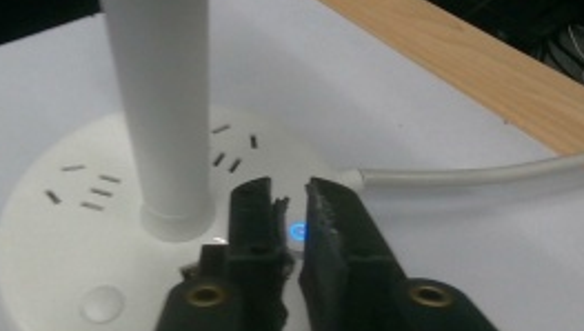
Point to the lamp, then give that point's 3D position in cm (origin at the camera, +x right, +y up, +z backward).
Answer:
[152, 205], at (-4.1, -1.2, -13.8)

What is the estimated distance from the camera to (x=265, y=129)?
0.609 ft

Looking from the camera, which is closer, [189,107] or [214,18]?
[189,107]

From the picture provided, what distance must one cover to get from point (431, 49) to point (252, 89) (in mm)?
144

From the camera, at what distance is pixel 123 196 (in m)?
0.154

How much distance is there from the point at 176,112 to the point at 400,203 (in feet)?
0.395

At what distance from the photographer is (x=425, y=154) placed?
232 millimetres

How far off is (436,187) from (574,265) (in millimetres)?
58

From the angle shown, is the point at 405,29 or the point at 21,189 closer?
the point at 21,189

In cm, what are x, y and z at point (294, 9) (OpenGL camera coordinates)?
(0.0, 9.6, -30.8)

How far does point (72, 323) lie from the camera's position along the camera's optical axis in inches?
4.84

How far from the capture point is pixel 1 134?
0.675 feet

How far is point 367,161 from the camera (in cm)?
22.4

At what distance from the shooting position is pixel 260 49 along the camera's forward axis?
10.78 inches

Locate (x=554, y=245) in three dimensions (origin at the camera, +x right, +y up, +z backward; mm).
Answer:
(103, -32, -200)

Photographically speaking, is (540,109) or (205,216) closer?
(205,216)

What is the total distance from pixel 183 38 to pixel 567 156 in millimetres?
180

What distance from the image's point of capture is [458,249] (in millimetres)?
193
